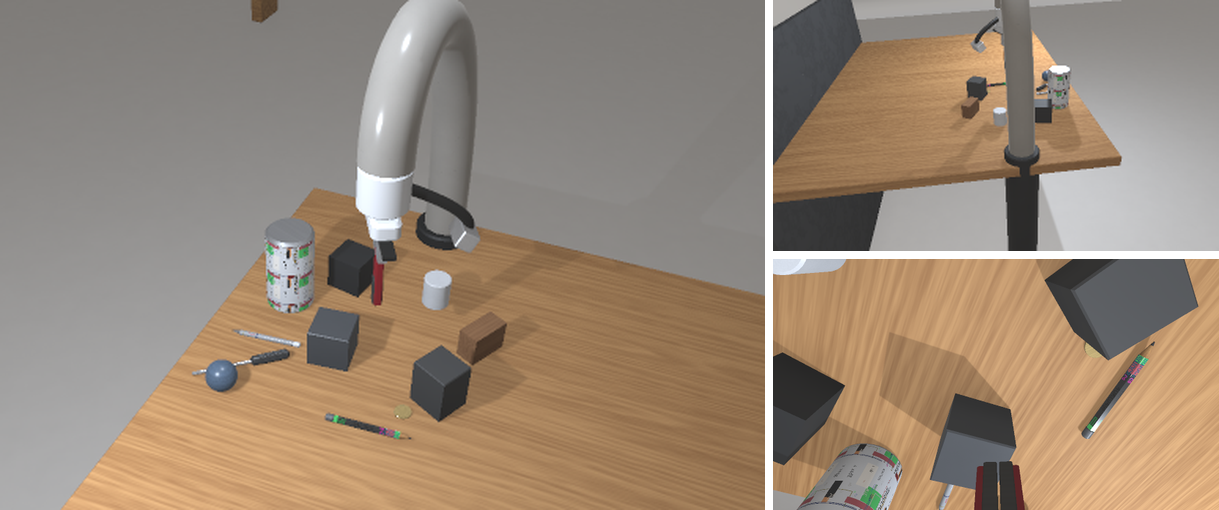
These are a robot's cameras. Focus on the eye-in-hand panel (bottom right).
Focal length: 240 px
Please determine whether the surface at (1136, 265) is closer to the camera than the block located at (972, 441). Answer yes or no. Yes
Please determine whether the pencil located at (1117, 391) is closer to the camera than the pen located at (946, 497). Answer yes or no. Yes
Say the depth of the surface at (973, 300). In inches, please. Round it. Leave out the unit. 7
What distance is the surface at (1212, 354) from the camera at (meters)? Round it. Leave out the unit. 0.21
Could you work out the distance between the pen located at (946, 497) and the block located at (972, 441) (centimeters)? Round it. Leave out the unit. 14
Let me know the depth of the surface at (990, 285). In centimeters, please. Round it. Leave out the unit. 18
